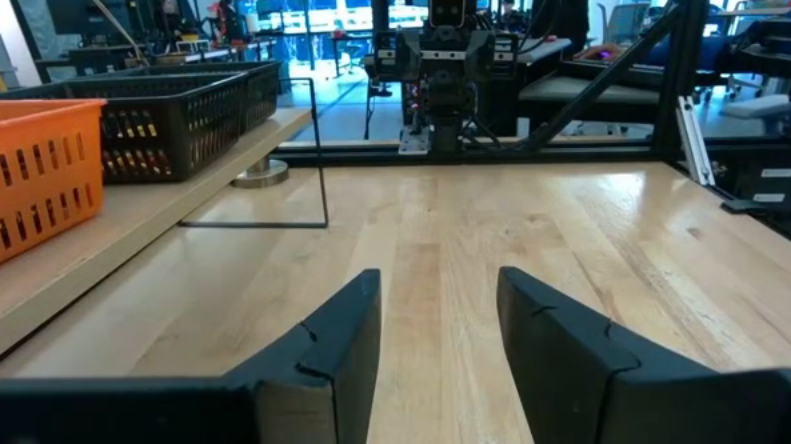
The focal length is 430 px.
> Measured only along the gripper's pointing direction, how far away from the fingertips is the orange bin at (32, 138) (mm)?
The orange bin is 79mm ahead.
> how far left right up down to get on the orange bin
Measure in mm.
Go 161mm left and 22mm up.
